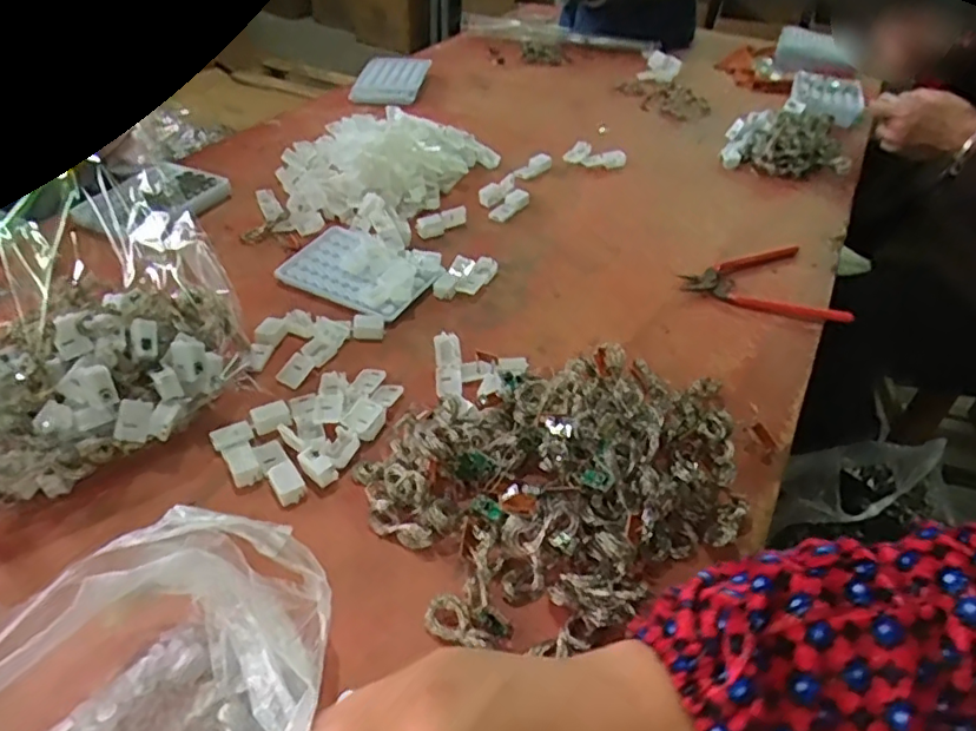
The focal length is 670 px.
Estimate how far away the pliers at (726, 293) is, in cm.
63.6
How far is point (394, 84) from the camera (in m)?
0.93
